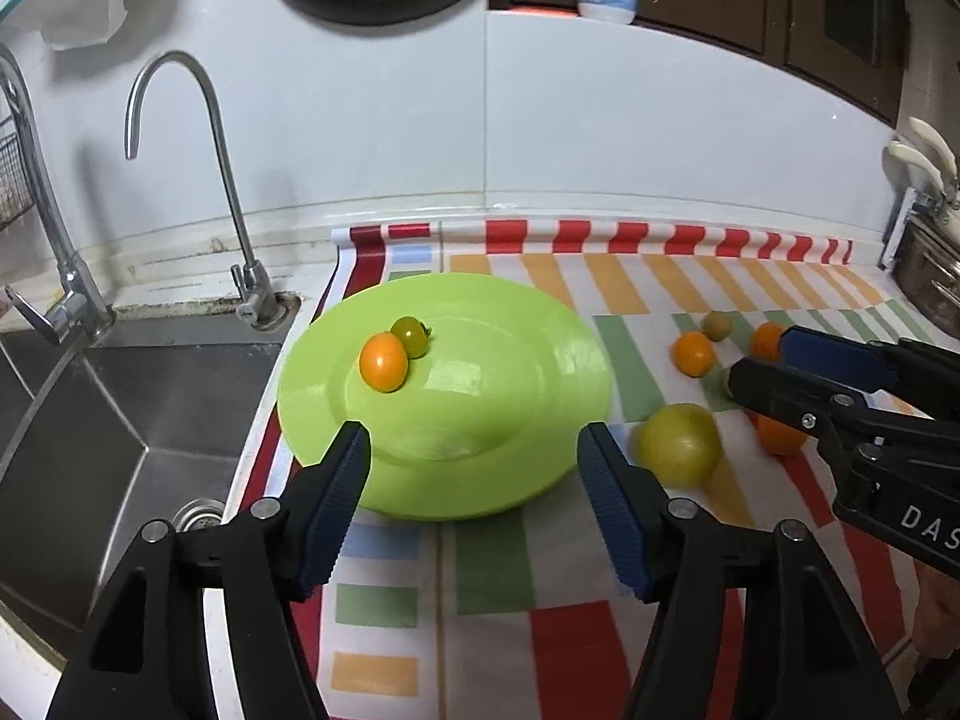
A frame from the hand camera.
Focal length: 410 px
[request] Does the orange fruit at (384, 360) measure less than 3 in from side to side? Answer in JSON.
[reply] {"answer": true}
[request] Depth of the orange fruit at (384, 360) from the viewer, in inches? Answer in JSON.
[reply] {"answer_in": 10.2}
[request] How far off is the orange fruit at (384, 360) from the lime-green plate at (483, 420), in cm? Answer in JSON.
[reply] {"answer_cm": 7.4}
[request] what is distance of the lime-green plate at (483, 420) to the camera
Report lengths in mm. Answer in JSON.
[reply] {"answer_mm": 250}
